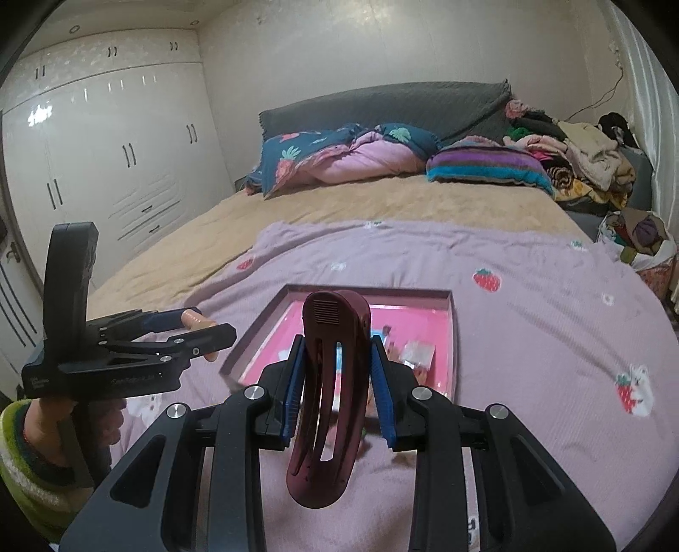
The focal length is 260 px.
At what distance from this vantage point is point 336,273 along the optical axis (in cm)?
55.3

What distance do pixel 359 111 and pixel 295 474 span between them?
7.185 feet

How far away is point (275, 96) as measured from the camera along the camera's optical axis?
2020mm

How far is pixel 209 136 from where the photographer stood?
2.332 meters

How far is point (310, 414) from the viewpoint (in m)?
0.106

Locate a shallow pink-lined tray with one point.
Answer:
(449,333)

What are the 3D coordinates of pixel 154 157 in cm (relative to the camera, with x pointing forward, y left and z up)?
(178.0, 169.7, 112.9)

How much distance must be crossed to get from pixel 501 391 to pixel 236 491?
1.071ft

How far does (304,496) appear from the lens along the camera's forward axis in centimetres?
9.0

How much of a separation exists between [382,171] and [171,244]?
1123mm

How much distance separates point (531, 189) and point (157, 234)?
273.2 centimetres

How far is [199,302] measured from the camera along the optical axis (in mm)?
535

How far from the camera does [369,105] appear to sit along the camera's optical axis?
5.619 ft

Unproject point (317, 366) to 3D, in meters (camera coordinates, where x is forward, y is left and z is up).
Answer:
(0.110, 0.009, -0.038)

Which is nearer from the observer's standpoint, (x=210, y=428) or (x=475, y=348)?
(x=210, y=428)

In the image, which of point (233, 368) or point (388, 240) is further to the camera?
point (388, 240)

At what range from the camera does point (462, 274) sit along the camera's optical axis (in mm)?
472

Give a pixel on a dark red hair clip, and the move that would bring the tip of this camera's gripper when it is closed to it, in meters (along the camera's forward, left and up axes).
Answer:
(329,399), offset (-0.020, 0.005, -0.018)

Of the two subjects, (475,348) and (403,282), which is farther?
(403,282)
